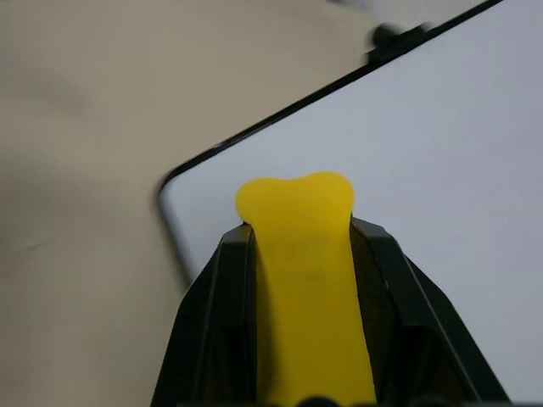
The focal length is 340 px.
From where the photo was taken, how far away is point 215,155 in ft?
0.482

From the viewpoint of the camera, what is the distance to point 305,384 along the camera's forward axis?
0.265ft

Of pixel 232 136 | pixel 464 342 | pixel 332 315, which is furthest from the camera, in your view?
pixel 232 136

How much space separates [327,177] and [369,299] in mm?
39

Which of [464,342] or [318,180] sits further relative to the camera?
[318,180]

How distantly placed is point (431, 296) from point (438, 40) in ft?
0.440

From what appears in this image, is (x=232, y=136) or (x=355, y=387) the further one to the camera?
(x=232, y=136)

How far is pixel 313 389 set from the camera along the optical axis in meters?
0.080

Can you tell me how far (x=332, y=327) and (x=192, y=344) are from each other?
0.127ft

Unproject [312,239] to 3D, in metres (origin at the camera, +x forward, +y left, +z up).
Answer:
(0.091, -0.012, -0.010)

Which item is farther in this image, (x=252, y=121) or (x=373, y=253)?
(x=252, y=121)

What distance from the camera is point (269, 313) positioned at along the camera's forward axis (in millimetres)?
87

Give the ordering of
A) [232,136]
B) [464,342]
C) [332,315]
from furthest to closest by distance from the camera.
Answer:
[232,136], [332,315], [464,342]

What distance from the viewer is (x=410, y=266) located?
7.2 cm

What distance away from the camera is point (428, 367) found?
0.204ft

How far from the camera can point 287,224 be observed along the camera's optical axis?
9.4cm

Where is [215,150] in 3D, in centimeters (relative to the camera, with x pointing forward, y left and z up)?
(14.7, 2.3, 2.3)

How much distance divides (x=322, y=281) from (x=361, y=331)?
0.015 meters

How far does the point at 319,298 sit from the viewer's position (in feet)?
0.283

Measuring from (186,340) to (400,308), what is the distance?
4.1cm

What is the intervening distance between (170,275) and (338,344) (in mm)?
68

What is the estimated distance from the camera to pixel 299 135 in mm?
144

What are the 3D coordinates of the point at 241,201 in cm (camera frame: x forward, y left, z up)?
(9.9, 0.8, 0.1)
